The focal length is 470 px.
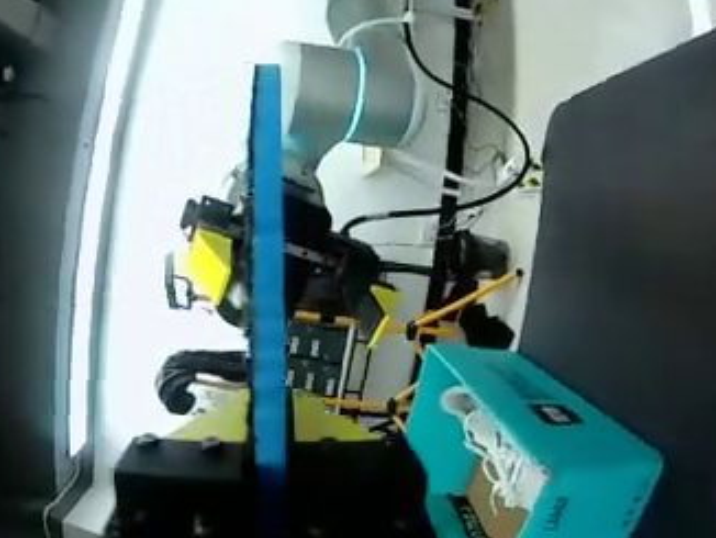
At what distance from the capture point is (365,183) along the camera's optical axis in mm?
3182

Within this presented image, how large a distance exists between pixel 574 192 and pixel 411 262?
2.67 meters

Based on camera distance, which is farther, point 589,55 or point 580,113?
point 589,55

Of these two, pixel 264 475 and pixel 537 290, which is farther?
pixel 537 290

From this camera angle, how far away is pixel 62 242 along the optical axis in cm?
277.4

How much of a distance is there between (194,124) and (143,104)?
0.43 m

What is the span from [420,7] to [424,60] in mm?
427

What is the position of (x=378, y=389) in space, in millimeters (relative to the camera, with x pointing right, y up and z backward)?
(170, -869, -3275)

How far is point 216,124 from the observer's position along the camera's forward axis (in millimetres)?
3034

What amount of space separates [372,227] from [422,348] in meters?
0.93

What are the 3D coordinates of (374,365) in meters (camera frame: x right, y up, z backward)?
(0.131, -0.685, -3.253)

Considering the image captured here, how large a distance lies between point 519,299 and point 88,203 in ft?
8.92

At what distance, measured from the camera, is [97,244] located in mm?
2877

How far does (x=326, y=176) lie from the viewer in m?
3.15

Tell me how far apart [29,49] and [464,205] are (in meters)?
3.19

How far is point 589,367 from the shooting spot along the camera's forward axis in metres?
0.53

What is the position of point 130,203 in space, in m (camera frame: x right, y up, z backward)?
(-1.639, 0.469, -3.045)

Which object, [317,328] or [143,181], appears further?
[143,181]

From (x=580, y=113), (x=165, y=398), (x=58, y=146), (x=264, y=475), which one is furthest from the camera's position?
(x=58, y=146)

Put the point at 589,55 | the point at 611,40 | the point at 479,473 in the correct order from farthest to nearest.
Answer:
1. the point at 589,55
2. the point at 611,40
3. the point at 479,473

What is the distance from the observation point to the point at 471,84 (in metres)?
3.15

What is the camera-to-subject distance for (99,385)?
3.20m

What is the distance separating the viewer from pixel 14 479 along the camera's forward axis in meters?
2.88
